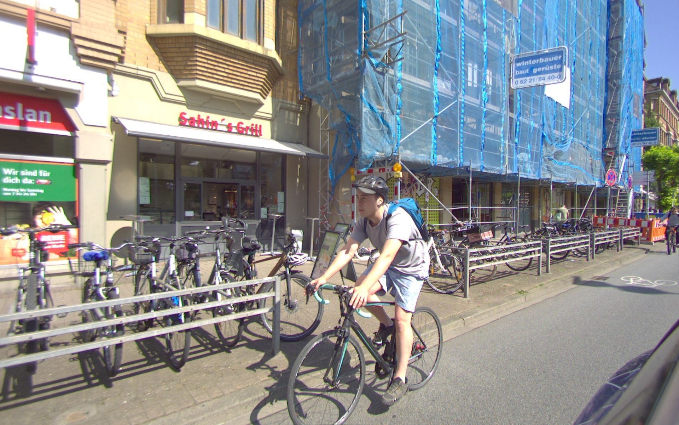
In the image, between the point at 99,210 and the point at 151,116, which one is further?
the point at 151,116

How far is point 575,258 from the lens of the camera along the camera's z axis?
10.1m

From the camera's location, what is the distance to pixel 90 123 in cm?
612

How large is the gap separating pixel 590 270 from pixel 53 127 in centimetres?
1158

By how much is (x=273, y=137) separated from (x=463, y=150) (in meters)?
5.63

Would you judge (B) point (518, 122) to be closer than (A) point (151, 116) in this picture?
No

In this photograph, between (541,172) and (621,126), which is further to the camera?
(621,126)

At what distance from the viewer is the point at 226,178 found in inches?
445

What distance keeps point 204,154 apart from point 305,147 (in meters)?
4.15

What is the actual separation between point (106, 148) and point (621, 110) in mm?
24329

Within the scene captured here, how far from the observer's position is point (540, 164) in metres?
14.1

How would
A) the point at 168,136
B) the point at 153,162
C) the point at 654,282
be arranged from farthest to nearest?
1. the point at 153,162
2. the point at 654,282
3. the point at 168,136

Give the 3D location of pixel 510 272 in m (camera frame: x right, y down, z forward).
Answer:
(3.95, 1.38, 7.89)

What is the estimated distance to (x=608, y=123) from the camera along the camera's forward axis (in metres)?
22.6

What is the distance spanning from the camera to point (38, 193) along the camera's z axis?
19.3 ft

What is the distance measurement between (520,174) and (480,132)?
3292 mm

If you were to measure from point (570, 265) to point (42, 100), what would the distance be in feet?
38.8

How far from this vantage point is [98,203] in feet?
20.5

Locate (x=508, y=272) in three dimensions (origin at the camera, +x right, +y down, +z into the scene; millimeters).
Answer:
(3902, 1377, 7911)

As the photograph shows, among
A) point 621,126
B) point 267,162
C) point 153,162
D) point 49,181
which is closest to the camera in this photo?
point 49,181

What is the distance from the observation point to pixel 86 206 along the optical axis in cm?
612

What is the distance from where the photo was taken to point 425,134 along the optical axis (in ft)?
30.6

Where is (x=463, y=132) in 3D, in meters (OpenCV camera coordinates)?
(3.82, -2.16, 10.44)
